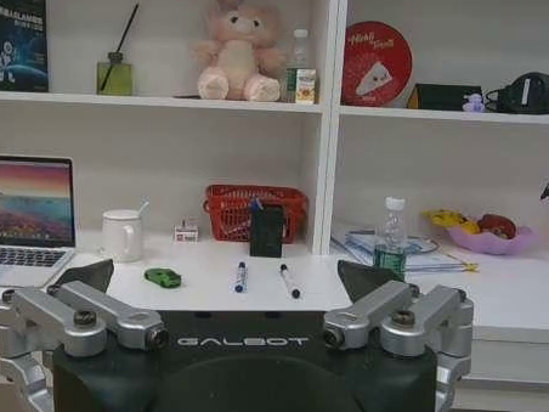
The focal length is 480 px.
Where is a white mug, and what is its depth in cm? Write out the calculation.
Pixel: (122, 235)
Opposite edges: (125, 209), (125, 261)
Apparent span = 261 − 209 = 52 px
Physical span ≈ 10.9 cm
Distance from the camera = focal length × physical span / apparent span = 480 × 10.9 / 52 = 100.6 cm
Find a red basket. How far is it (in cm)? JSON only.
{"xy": [227, 214], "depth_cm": 116.0}
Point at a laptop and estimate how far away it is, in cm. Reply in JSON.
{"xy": [4, 206], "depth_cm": 100.9}
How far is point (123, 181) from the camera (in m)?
1.335
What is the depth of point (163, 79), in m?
1.300
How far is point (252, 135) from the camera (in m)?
1.310
